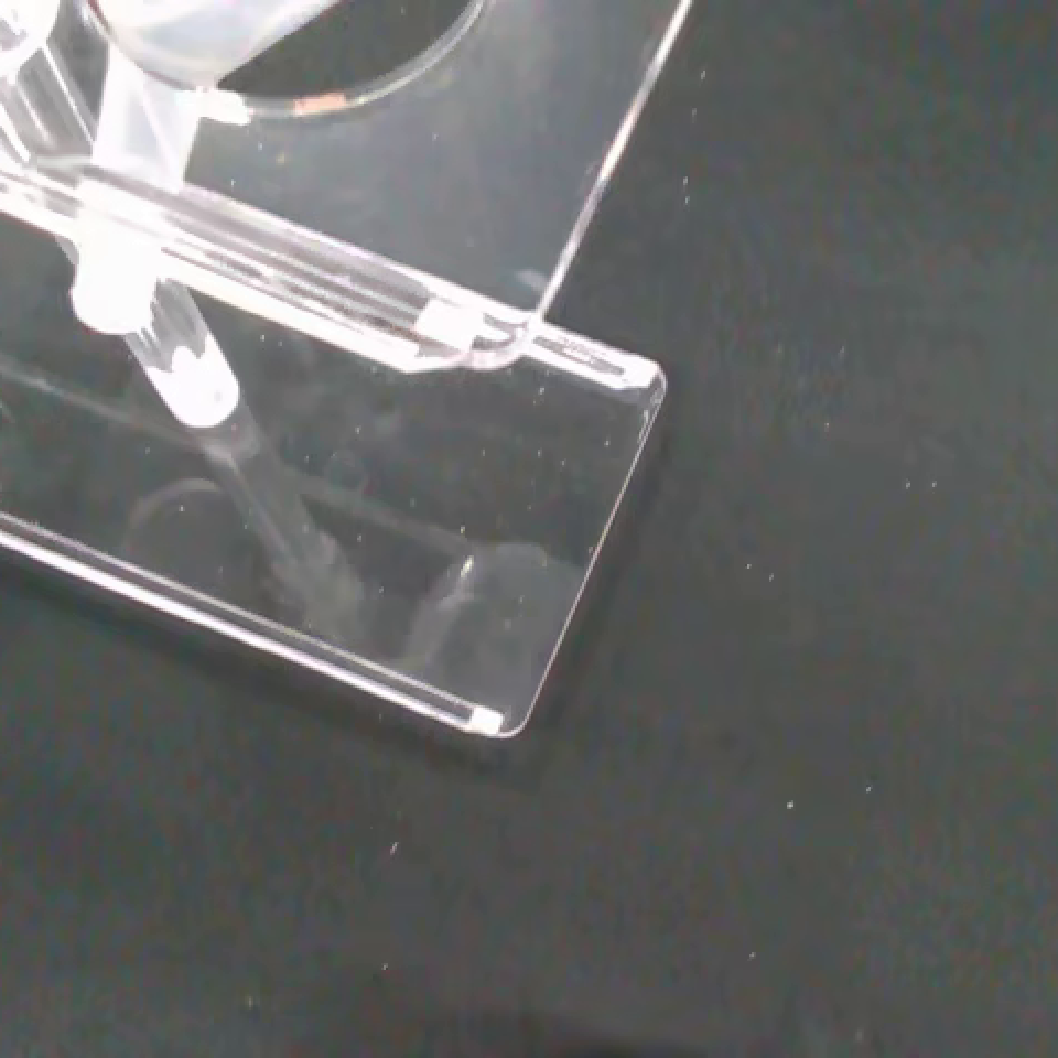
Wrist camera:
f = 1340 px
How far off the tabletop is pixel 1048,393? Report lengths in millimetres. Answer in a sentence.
It's 0 millimeters up.
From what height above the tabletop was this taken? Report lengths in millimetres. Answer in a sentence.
It's 296 millimeters up.
